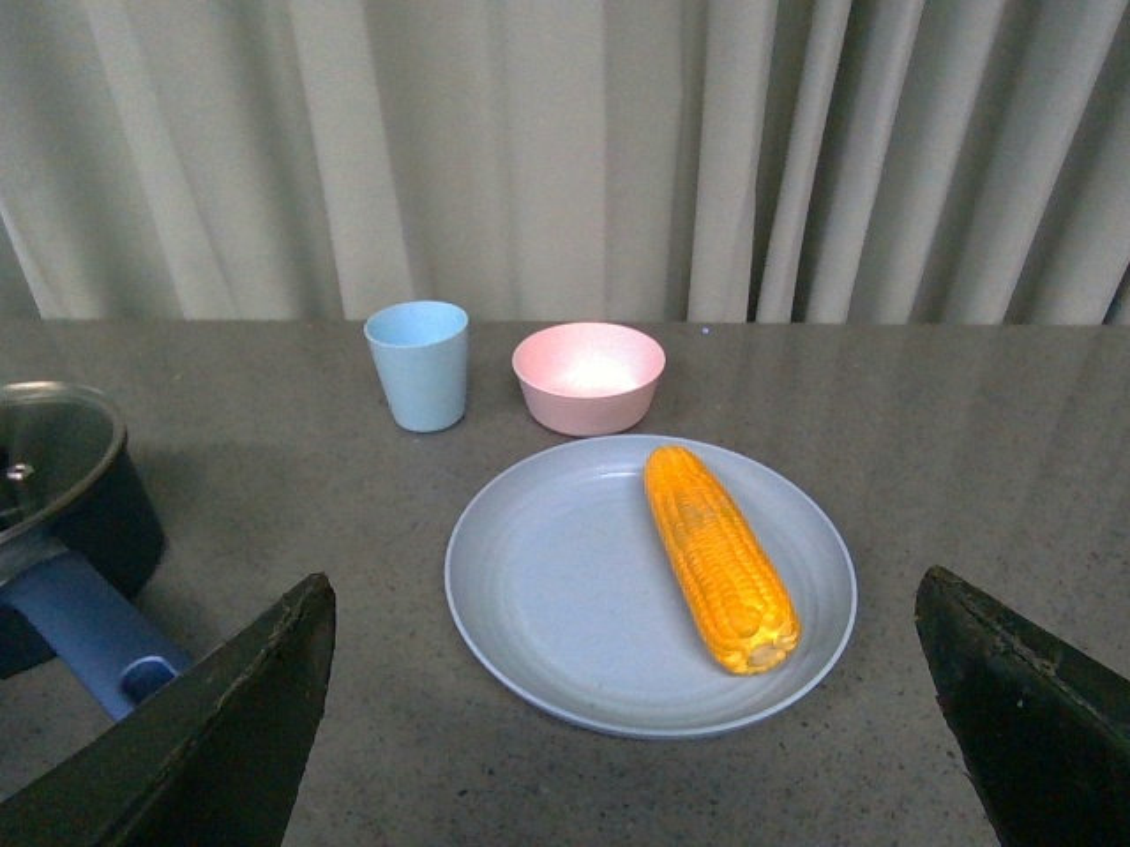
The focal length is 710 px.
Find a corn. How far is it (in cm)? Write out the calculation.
Position in the image: (717, 551)
Opposite edges: (677, 574), (758, 540)
Span in the image = √((758 − 677)² + (574 − 540)²) = 88 px
Actual span ≈ 4.7 cm
Distance = focal length × actual span / span in the image = 710 × 4.7 / 88 = 37.9 cm
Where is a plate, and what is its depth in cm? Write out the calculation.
Position in the image: (567, 584)
Opposite edges: (445, 587), (857, 587)
Span in the image = 857 − 445 = 412 px
Actual span ≈ 22.1 cm
Distance = focal length × actual span / span in the image = 710 × 22.1 / 412 = 38.1 cm
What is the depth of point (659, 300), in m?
0.73
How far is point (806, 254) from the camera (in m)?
0.69
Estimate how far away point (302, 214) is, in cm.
70.0
